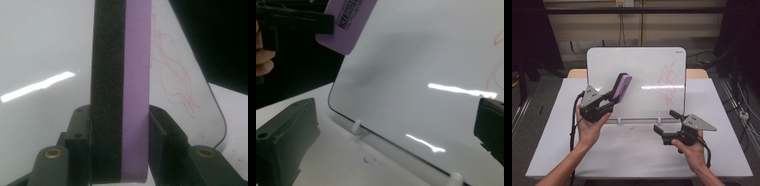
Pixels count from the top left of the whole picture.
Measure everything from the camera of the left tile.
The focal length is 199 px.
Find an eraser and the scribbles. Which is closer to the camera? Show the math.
Eraser: at (120, 91), depth: about 8.8 cm
Scribbles: at (175, 77), depth: about 29.8 cm
Depths: 8.8 < 29.8
Closer: eraser
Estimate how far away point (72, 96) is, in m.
0.213
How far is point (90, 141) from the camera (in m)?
0.079
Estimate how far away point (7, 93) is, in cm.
18.4
